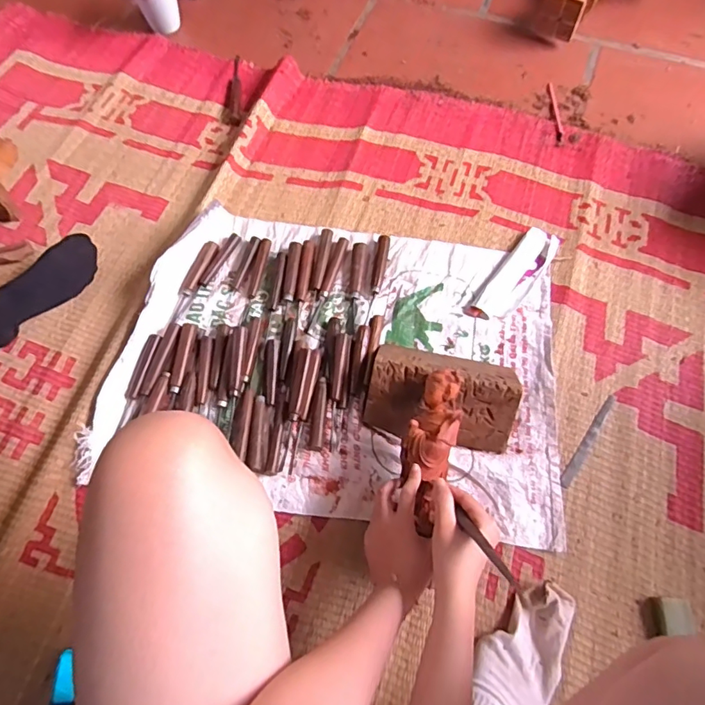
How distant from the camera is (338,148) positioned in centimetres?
94.1

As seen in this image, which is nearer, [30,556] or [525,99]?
[30,556]

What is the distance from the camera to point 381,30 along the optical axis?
1078 millimetres

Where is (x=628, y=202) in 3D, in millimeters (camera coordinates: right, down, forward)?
(494, -268, 869)

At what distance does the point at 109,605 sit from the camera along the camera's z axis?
32.9cm

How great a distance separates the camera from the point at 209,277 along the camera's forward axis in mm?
815

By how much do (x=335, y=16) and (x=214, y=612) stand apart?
3.979 ft

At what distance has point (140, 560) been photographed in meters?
0.336

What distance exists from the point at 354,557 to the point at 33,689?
1.360ft

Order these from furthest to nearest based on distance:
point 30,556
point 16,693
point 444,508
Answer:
point 30,556 > point 16,693 > point 444,508

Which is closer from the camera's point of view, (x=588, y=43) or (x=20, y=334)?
(x=20, y=334)

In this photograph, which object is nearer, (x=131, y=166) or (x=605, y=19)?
(x=131, y=166)

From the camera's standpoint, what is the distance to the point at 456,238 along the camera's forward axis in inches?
33.42

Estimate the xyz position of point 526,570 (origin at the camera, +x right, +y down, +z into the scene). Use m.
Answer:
(0.230, 0.287, 0.642)

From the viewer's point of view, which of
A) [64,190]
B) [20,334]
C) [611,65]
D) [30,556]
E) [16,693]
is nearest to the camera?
[16,693]

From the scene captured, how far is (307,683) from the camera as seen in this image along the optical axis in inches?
14.19

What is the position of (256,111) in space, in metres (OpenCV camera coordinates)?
(-0.185, -0.463, 0.934)

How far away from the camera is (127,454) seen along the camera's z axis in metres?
0.356

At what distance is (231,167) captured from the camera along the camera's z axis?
0.897 meters

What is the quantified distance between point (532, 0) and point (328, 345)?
98.3 cm

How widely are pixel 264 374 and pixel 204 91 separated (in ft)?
2.133

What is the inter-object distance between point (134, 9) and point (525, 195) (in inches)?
39.64

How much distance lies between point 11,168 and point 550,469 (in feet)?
3.513
